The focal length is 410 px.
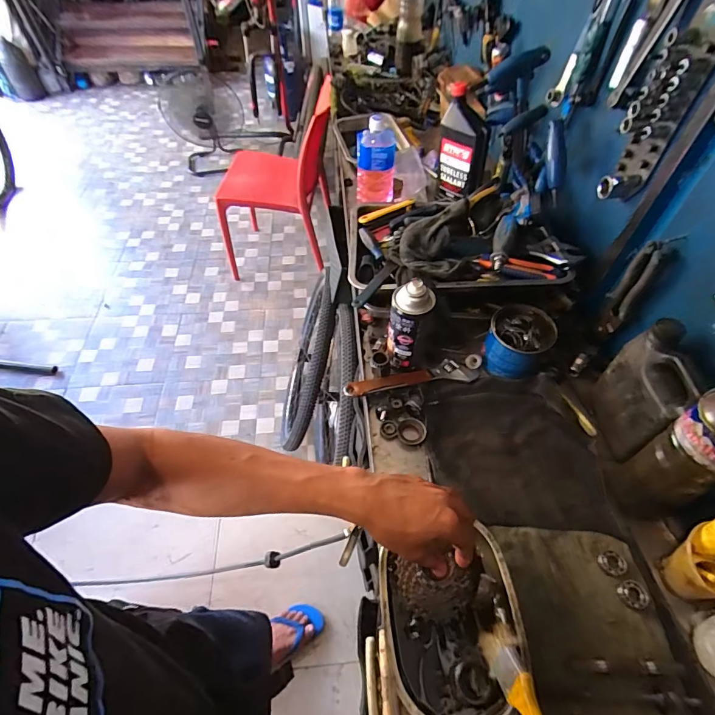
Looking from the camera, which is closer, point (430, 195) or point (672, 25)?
point (672, 25)

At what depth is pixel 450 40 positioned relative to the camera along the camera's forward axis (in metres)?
1.306

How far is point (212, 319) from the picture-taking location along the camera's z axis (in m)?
1.962

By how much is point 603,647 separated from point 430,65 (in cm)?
166.1

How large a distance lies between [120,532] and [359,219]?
1.270m

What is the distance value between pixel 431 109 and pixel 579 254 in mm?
830

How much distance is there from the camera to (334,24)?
5.573ft

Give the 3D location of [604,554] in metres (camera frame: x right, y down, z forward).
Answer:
(0.321, 0.256, 0.529)

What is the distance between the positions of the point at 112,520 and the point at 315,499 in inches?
50.89

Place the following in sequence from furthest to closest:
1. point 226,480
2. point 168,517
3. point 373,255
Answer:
point 168,517
point 373,255
point 226,480

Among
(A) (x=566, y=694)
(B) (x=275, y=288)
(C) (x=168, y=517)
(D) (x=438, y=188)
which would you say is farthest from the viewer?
(B) (x=275, y=288)

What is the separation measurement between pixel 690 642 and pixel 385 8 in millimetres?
2227

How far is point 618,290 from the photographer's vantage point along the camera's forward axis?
638 millimetres

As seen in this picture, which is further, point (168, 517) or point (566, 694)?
point (168, 517)

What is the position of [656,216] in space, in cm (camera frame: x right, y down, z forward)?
(42.4, -20.0, 57.6)

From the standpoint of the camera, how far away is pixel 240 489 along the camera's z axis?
15.39 inches

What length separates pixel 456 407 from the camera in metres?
0.666

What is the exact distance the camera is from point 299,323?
1937mm

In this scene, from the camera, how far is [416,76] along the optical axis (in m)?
1.438

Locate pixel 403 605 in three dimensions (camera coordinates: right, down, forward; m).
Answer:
(0.055, 0.299, 0.489)

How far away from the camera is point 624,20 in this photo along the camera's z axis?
61.2cm

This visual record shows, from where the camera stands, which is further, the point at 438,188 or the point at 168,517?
the point at 168,517

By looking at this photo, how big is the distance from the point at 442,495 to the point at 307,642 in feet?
3.442
